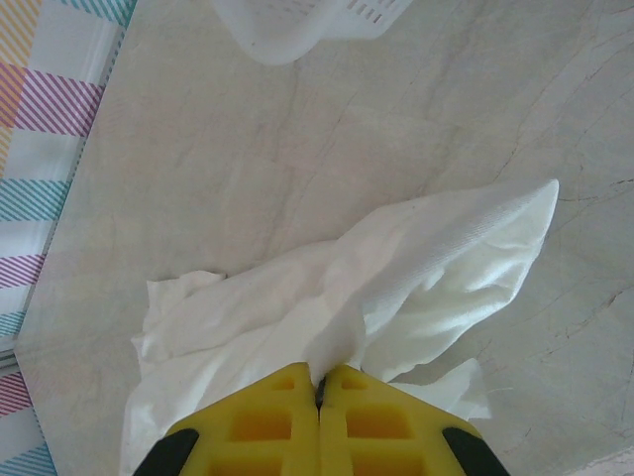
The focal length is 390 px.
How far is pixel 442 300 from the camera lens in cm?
20.2

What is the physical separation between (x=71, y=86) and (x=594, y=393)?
0.620 meters

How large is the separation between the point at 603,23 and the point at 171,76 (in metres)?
0.378

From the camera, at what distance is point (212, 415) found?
6.8 centimetres

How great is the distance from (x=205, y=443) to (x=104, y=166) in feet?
1.790

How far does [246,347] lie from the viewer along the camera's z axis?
0.341 meters

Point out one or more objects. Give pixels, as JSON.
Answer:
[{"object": "t-shirt", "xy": [416, 268]}]

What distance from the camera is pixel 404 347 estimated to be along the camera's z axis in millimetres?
218

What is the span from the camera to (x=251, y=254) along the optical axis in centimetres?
36.6

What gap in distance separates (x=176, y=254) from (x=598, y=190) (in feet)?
1.268

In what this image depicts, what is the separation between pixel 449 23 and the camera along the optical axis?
0.244 meters

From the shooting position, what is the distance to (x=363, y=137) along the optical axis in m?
0.287

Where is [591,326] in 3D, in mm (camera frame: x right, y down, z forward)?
(154, 48, 213)

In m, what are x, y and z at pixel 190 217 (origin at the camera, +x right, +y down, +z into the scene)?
(-0.131, -0.023, 0.418)

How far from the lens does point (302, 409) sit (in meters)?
0.070

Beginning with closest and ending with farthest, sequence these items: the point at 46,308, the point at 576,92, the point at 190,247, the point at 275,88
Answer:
the point at 576,92 → the point at 275,88 → the point at 190,247 → the point at 46,308

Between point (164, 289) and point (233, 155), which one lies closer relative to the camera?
point (233, 155)

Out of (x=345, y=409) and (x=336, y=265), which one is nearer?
(x=345, y=409)
